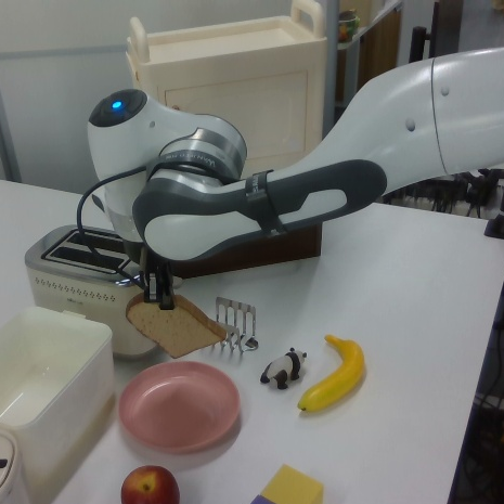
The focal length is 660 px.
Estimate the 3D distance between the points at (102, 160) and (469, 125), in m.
0.377
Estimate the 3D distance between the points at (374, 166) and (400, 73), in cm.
9.4
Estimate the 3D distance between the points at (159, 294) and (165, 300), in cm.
2.5
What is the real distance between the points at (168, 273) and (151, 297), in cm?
4.6
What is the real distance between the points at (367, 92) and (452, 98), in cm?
8.0
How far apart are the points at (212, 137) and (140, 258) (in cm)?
21.5
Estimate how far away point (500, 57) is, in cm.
56.7
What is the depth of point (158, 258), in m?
0.866
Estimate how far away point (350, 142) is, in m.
0.607
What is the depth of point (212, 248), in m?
0.687
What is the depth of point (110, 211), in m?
0.817
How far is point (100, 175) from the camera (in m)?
0.767
